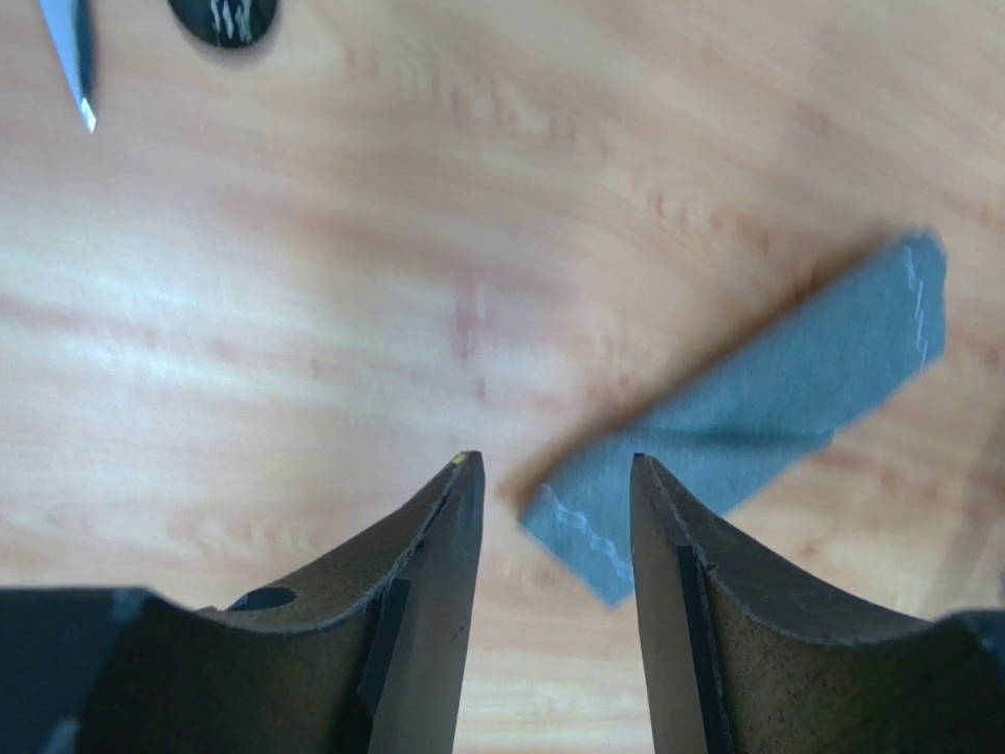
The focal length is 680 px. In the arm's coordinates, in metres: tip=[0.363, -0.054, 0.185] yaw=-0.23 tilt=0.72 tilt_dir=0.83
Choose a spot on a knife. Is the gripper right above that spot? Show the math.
Knife: at (72, 47)
Spot straight below the gripper: (408, 331)
Offset right in the picture ≈ -0.110 m
Offset up in the picture ≈ 0.107 m
Picture right, in the arm's axes = (cos(yaw), sin(yaw)) = (cos(-0.23), sin(-0.23)) = (0.974, -0.228)
Picture up, in the arm's axes = (-sin(yaw), cos(yaw)) = (0.228, 0.974)
Move = offset right * picture right + offset up * picture up = -0.110 * (0.974, -0.228) + 0.107 * (0.228, 0.974) = (-0.083, 0.129) m
Target = tip + move = (0.363, -0.054) + (-0.083, 0.129) = (0.280, 0.075) m
Distance to move = sqrt((-0.083)^2 + 0.129^2) = 0.153 m
Lined up (within 0.02 m)? 0.153 >= 0.02, so no
